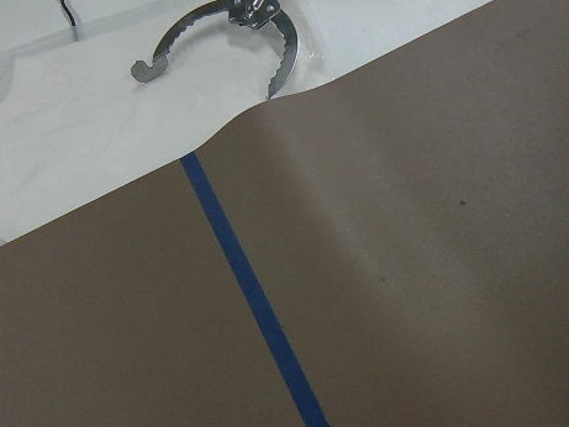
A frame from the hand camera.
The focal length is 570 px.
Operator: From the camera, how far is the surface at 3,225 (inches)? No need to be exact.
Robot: Roughly 19 inches.
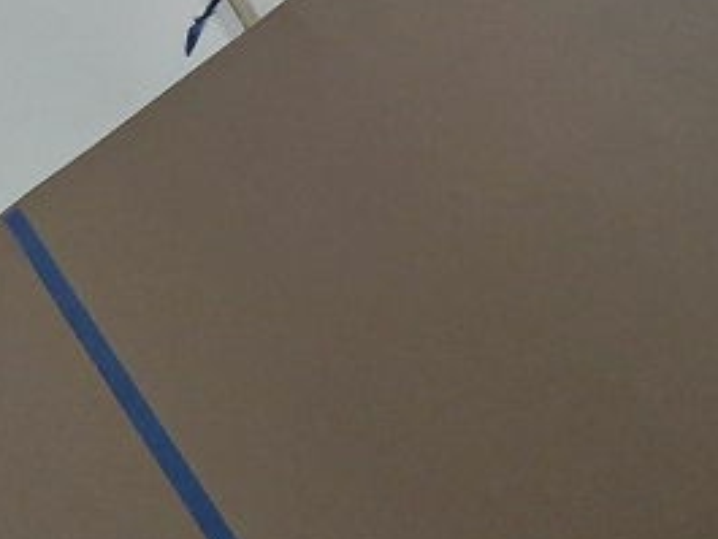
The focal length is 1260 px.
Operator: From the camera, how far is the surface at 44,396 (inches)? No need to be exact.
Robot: Roughly 22 inches.
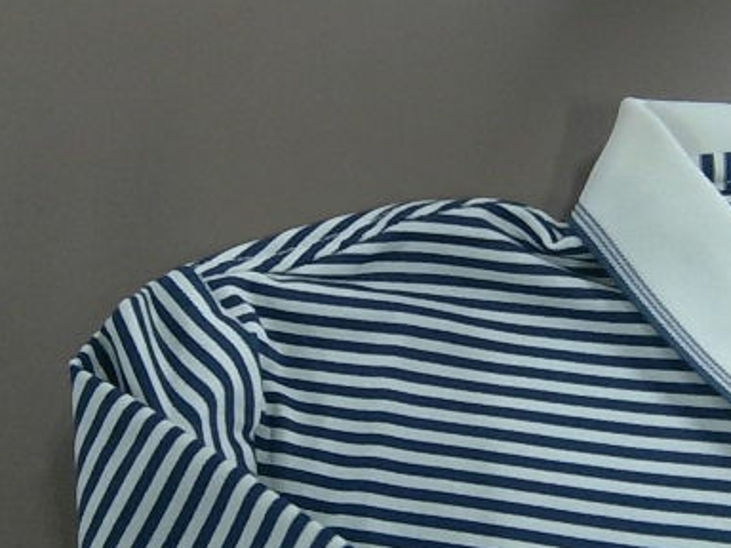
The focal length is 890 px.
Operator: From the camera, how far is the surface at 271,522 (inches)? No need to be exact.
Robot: Roughly 8 inches.
